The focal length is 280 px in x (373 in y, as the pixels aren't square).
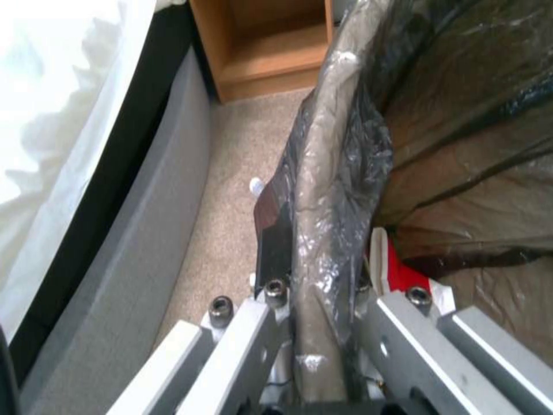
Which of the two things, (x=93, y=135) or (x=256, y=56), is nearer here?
(x=93, y=135)

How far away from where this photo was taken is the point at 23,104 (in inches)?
13.94

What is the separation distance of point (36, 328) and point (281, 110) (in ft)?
2.50

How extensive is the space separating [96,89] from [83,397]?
38.1 centimetres

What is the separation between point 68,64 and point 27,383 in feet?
1.16

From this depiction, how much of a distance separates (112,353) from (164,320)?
0.13 m

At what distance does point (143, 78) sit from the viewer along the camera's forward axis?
25.93 inches

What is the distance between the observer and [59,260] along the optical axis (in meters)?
0.45

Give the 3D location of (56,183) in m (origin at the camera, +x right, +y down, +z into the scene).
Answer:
(-0.314, -0.027, 0.399)

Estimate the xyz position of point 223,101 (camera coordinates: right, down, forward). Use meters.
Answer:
(-0.199, -0.301, 1.051)

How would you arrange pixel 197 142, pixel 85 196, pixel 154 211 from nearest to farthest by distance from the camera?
pixel 85 196 < pixel 154 211 < pixel 197 142

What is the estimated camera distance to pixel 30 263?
372 mm

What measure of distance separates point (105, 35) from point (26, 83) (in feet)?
0.46

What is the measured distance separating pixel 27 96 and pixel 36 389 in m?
0.31

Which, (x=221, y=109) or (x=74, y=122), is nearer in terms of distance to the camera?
(x=74, y=122)

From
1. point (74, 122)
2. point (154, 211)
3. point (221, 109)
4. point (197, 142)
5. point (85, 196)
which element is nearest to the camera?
point (74, 122)

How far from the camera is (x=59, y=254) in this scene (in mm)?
452

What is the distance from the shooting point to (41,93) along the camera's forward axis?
1.222ft

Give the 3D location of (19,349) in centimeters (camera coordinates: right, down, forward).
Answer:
(-37.3, 15.3, 40.4)

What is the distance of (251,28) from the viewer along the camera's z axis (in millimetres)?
1166

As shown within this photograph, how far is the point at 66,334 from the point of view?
1.468ft

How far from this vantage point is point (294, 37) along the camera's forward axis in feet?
3.46
